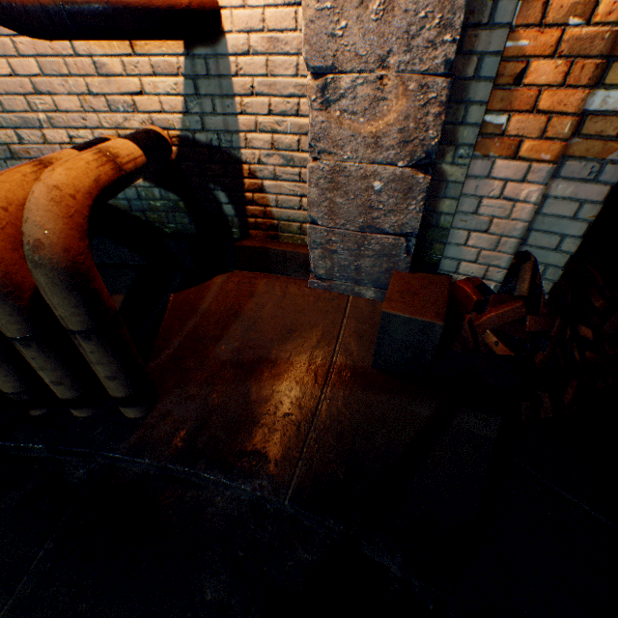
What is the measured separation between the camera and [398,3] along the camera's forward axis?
1.24m

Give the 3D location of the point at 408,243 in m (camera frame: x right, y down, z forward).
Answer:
(0.60, -0.39, 1.86)

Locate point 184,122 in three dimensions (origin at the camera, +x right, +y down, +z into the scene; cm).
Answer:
(-78, -117, 193)

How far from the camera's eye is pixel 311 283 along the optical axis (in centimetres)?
224

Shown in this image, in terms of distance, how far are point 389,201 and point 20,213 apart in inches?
68.7

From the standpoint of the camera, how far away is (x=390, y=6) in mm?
1255

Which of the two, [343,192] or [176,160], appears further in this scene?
[176,160]

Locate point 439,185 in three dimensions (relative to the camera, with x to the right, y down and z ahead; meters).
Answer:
(0.74, -0.70, 1.76)

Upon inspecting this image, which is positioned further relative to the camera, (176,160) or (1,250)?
(176,160)

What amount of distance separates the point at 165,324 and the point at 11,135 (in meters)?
1.60

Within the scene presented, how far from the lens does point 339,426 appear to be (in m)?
1.76

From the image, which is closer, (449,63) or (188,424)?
(449,63)

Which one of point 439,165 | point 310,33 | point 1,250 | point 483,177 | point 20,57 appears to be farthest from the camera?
point 20,57

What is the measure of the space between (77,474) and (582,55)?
304 centimetres

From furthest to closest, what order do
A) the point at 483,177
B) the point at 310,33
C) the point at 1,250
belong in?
the point at 483,177 → the point at 310,33 → the point at 1,250

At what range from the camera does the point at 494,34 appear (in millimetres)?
1332

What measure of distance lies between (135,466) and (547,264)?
2.62 meters

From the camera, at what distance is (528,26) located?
3.96ft

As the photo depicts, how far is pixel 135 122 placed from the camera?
198 cm

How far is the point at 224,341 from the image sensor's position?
2168 mm

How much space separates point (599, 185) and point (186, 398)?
2.49 metres

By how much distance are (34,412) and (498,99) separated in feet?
9.67

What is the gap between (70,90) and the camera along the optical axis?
190 centimetres
